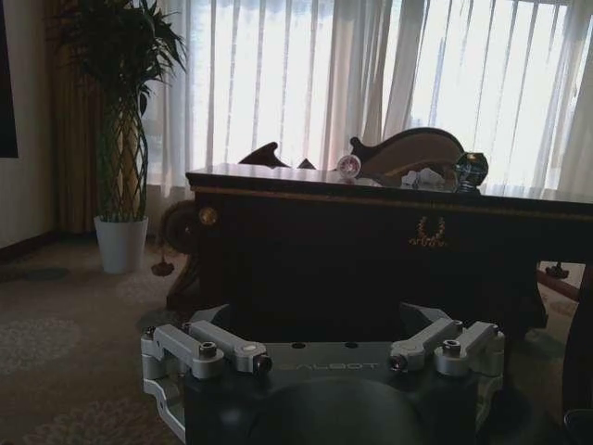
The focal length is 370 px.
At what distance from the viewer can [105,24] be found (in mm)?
2019

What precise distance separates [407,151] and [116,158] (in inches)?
76.27

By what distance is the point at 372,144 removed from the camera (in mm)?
3078

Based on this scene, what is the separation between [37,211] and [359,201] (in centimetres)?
289.2

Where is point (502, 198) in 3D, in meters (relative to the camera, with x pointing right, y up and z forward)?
(0.491, 0.069, 0.878)

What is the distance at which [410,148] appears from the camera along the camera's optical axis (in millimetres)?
2502

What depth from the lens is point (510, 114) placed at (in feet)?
10.356

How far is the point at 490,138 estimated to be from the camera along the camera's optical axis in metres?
3.189

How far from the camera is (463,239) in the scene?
2.983 ft

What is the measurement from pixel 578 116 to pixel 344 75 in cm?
175.5

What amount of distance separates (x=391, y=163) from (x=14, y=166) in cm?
262.5

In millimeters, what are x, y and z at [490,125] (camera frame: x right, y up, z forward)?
(1669, 887, 3166)

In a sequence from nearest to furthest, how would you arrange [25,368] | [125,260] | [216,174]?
[216,174], [25,368], [125,260]

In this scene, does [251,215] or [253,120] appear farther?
[253,120]

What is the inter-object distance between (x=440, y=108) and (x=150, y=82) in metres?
2.431

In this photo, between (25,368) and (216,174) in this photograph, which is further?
(25,368)

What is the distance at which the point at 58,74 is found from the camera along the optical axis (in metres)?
2.758

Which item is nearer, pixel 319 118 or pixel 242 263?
pixel 242 263

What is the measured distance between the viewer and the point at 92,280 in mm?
2259

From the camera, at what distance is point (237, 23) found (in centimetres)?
287.4

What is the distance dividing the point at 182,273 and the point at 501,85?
3.021 meters

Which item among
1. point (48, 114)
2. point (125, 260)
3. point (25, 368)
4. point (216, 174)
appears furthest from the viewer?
point (48, 114)

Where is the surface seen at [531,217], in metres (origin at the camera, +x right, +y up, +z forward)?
(0.571, 0.024, 0.892)
